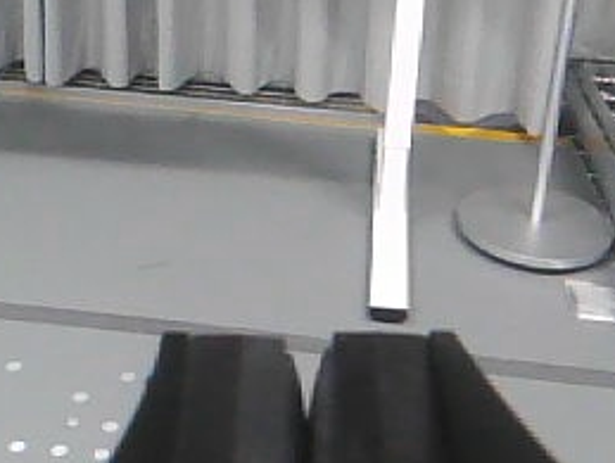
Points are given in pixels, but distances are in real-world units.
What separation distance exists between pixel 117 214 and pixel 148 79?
532 millimetres

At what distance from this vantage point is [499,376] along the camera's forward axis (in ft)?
5.615

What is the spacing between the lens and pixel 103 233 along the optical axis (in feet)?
6.541

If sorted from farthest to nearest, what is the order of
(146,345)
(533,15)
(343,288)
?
(533,15)
(343,288)
(146,345)

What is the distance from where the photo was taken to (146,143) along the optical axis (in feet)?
7.575

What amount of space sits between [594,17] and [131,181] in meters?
1.054

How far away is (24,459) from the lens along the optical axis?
1.509m

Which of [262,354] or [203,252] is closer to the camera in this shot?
[262,354]

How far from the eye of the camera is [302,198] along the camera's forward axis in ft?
7.051

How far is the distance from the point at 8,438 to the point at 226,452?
1506mm

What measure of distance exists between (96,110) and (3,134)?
0.209 metres

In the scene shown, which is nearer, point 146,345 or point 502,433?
point 502,433

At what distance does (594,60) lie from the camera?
252.0 centimetres

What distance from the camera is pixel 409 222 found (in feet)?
6.928

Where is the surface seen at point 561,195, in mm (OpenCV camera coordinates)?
(465, -66, 2165)

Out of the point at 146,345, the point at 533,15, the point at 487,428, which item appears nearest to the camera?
the point at 487,428

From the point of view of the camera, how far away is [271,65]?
8.141ft

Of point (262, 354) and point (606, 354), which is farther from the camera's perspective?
point (606, 354)

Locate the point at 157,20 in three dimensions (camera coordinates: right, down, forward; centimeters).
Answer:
(-31.0, -43.7, 240.4)

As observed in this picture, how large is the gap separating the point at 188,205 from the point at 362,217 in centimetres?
31.0

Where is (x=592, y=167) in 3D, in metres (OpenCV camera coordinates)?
(0.548, -0.124, 2.268)

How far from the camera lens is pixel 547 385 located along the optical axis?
66.59 inches

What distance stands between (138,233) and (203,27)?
0.624 m
